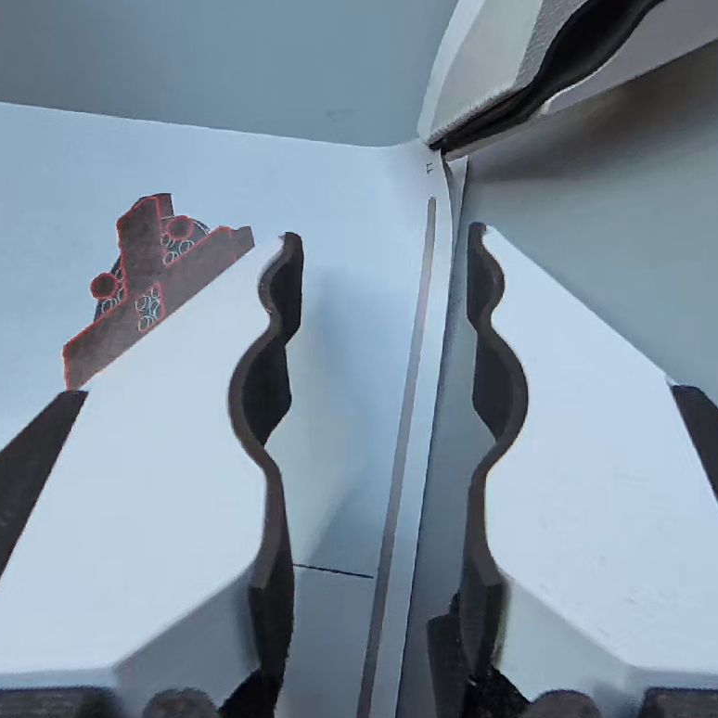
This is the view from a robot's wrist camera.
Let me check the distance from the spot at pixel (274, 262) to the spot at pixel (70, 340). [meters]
Straight line: 0.069 meters.
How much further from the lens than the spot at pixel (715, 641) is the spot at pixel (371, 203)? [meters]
My estimate is 0.106 meters.
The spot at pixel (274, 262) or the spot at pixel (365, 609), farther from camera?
The spot at pixel (365, 609) sits farther back.
